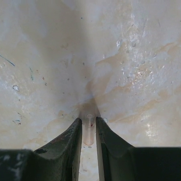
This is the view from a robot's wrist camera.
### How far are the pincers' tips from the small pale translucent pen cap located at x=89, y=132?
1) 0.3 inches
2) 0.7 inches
2)

